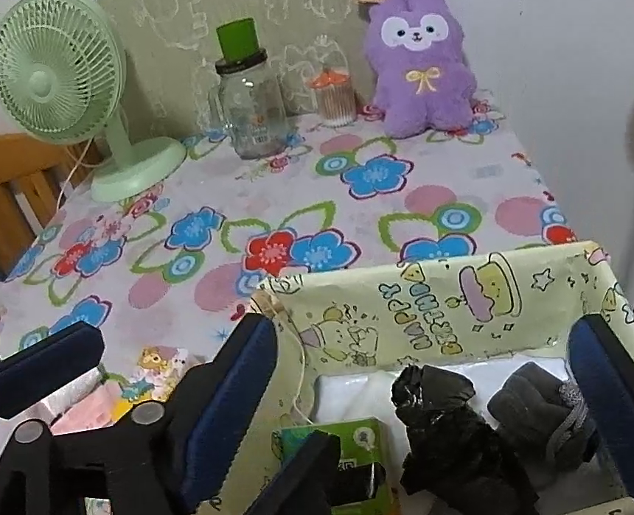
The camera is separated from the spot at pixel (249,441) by 203 millimeters.
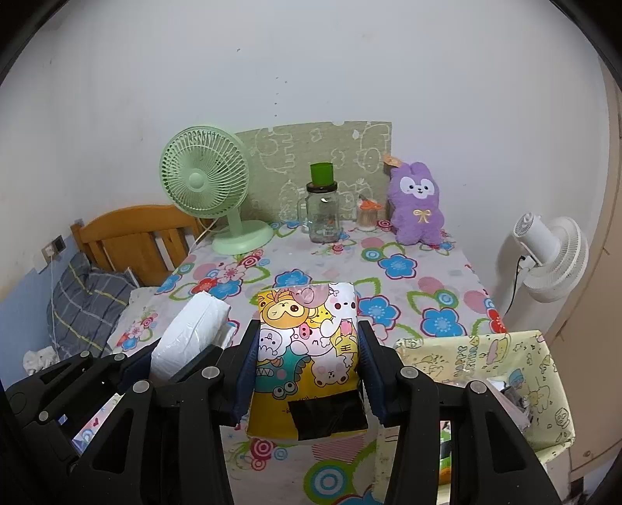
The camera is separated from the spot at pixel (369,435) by 214 millimeters.
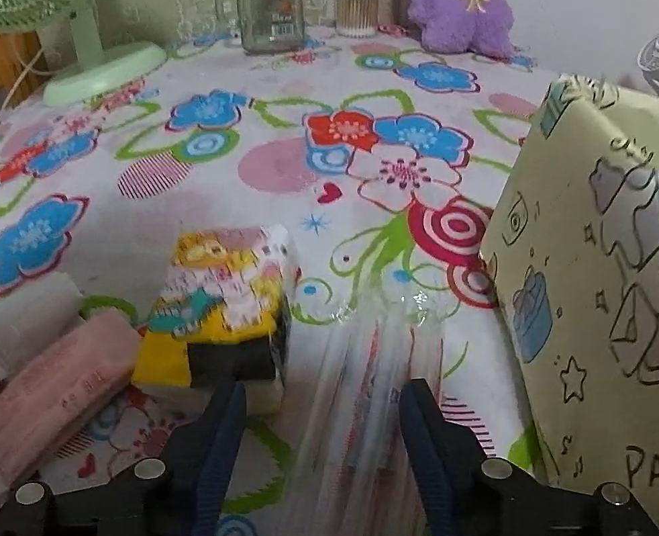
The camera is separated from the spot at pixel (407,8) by 492 millimeters.
